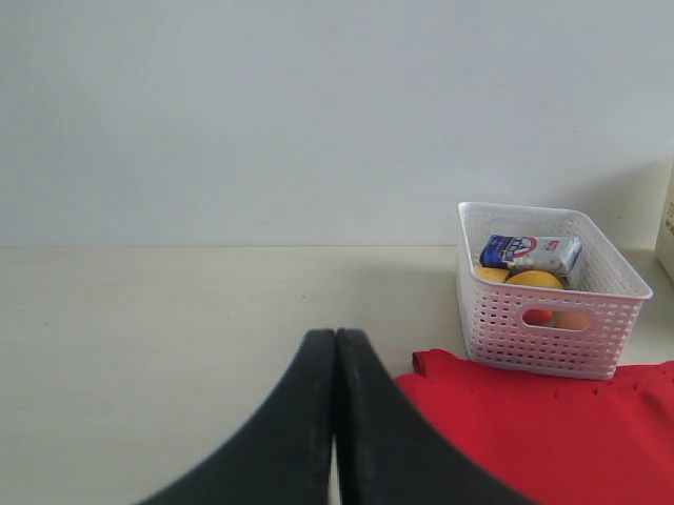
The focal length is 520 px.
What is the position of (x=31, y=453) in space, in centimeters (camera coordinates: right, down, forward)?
(-21.9, 16.2, 37.8)

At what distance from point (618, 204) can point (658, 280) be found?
0.121 m

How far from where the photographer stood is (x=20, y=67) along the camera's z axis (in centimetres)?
58.9

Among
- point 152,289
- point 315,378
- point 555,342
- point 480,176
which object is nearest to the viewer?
point 315,378

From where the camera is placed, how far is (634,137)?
67.8 centimetres

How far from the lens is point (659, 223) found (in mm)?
740

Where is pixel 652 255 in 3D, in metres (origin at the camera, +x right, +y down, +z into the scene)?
(0.437, 0.036, 0.721)

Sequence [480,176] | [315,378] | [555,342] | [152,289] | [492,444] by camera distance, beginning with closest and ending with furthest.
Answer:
[315,378] < [492,444] < [555,342] < [152,289] < [480,176]

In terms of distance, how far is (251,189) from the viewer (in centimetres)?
67.4

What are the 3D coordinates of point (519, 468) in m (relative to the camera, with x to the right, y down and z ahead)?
(0.128, 0.167, 0.364)

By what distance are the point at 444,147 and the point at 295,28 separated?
0.236 meters

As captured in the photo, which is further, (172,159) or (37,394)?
(172,159)

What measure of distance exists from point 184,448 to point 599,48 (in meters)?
0.615

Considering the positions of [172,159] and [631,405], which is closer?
[631,405]

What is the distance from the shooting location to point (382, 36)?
23.58 inches

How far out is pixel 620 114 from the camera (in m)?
0.662

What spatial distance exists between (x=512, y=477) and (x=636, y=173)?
1.669 ft

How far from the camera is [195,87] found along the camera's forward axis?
2.007ft

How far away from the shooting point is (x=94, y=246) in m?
0.696

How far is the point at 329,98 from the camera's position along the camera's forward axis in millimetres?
628

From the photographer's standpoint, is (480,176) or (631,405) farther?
(480,176)

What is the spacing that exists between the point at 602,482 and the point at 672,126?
50.9 cm

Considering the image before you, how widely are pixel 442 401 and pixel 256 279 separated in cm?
28.7
